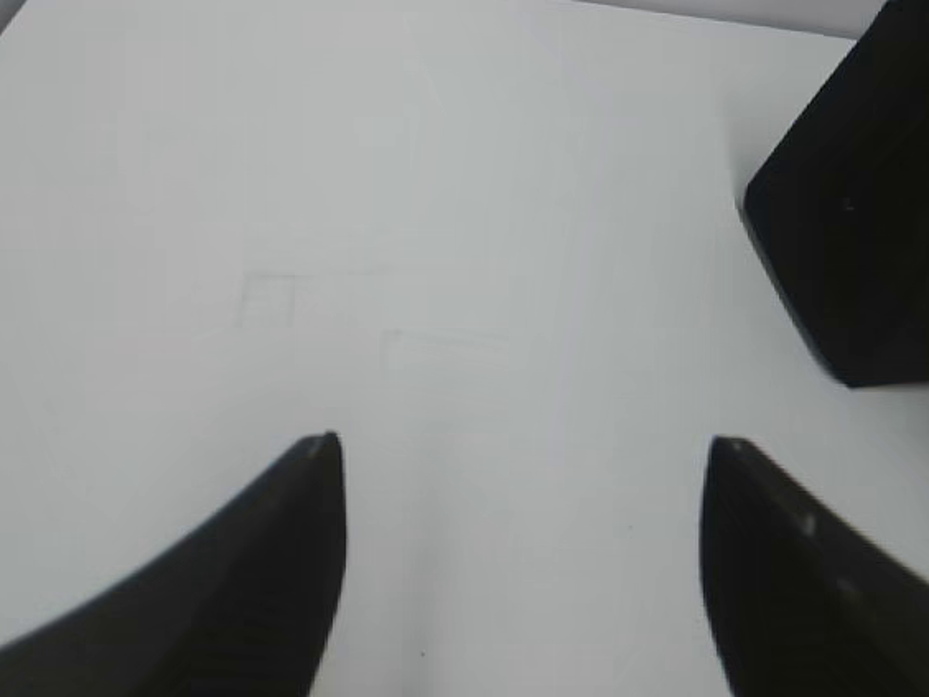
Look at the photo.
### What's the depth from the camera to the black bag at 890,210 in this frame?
42.0 centimeters

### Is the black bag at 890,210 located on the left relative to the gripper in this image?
no

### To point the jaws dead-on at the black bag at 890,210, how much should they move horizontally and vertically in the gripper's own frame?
right 19.1 centimeters, down 4.1 centimeters

